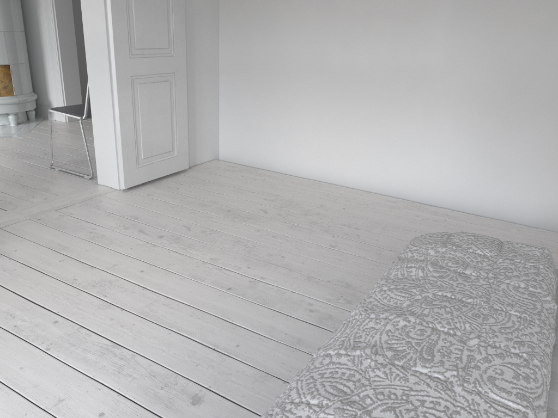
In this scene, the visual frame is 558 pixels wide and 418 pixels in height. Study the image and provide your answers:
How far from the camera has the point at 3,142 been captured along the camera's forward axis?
4.45 meters

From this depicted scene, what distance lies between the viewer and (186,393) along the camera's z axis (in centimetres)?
157

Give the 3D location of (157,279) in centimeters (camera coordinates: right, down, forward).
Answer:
(-56, 34, 225)

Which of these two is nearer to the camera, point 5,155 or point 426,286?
point 426,286

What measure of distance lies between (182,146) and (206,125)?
0.39m

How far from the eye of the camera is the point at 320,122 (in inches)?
145

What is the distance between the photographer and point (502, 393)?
75 centimetres

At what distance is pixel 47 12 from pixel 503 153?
4639mm

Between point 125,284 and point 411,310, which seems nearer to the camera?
point 411,310

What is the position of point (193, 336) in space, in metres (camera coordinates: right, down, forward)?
(-0.33, 0.49, 1.85)

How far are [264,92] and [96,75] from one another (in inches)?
50.5

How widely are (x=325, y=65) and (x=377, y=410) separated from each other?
10.2ft

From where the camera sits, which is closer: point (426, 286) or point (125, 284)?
point (426, 286)

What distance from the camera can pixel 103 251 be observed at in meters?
2.49

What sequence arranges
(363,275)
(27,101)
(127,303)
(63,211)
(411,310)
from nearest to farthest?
(411,310) < (127,303) < (363,275) < (63,211) < (27,101)

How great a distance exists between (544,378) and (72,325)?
1.66 m

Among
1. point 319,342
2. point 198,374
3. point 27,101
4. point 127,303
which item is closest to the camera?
point 198,374

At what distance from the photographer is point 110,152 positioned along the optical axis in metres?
3.31

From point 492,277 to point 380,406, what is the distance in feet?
1.85

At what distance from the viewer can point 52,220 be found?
2.84 metres

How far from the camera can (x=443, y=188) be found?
334 centimetres

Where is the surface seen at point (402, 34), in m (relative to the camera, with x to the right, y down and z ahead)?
(0.82, -1.14, 3.19)

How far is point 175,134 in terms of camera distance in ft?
12.0
